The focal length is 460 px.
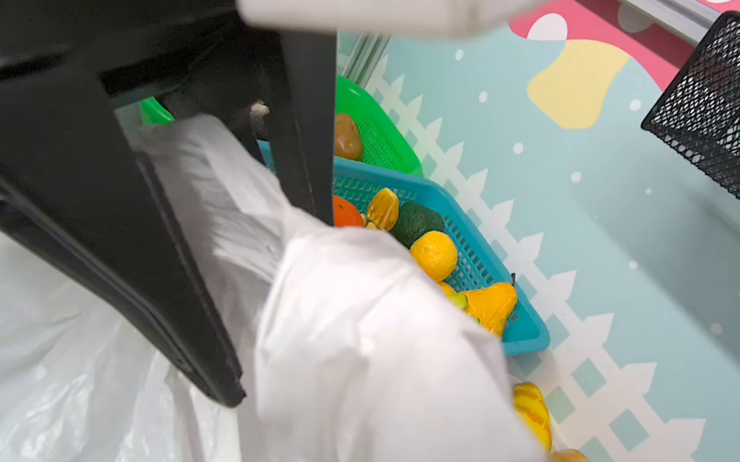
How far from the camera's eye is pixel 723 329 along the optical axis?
1.328ft

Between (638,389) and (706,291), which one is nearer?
(706,291)

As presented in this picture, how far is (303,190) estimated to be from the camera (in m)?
0.120

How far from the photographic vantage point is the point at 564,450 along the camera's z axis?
1.554 feet

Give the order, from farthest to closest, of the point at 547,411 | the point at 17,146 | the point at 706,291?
the point at 547,411, the point at 706,291, the point at 17,146

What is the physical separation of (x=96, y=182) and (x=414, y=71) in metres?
0.715

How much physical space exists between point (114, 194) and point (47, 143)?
0.012 meters

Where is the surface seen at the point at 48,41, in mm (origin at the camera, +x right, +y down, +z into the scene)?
(-49, -28, 75)

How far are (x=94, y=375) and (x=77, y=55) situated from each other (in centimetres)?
8.1

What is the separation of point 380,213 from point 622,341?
0.960 feet

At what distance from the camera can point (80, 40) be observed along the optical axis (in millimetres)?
78

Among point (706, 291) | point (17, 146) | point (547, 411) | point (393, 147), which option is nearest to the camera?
point (17, 146)

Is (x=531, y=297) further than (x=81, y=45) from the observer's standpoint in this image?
Yes

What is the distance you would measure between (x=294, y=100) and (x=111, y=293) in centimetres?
5.6

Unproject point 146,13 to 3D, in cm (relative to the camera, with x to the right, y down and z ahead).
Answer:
(-3.9, -3.6, 8.5)

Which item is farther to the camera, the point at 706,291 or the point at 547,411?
the point at 547,411

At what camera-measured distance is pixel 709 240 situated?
1.370 feet

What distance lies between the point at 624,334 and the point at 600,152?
0.192 metres

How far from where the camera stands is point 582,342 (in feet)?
1.667

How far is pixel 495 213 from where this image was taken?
2.002 ft

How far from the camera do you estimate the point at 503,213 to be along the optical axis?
598mm

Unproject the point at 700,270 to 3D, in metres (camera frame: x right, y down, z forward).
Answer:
(0.325, 0.036, 0.423)

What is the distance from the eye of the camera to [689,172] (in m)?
0.433
